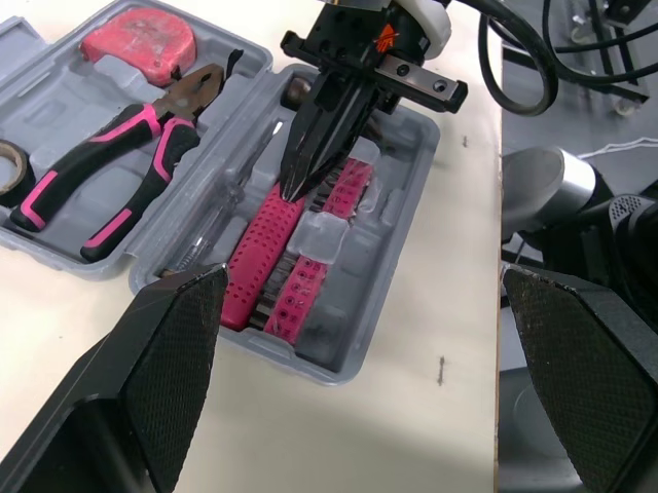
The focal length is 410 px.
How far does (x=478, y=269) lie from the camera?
0.832 ft

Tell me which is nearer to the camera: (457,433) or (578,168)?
(457,433)

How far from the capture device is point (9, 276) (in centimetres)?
19.5

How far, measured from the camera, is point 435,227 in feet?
0.861

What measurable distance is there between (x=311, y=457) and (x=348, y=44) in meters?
0.193

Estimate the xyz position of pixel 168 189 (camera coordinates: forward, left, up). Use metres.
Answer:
(0.216, 0.087, 0.028)

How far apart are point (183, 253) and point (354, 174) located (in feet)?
0.351

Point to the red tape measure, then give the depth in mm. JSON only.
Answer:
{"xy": [139, 35], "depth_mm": 262}

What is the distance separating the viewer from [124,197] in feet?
0.710

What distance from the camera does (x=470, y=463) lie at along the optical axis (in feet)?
0.639

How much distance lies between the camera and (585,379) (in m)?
0.071

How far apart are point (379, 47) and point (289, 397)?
170mm

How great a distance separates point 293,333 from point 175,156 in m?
0.120

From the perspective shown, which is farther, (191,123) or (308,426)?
(191,123)

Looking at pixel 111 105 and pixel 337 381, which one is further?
pixel 111 105

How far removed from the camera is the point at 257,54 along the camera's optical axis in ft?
0.918

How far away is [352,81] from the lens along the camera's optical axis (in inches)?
8.02

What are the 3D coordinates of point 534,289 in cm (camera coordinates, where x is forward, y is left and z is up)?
(8.9, -4.4, -1.0)

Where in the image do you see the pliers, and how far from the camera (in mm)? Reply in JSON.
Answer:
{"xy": [160, 177], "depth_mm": 218}
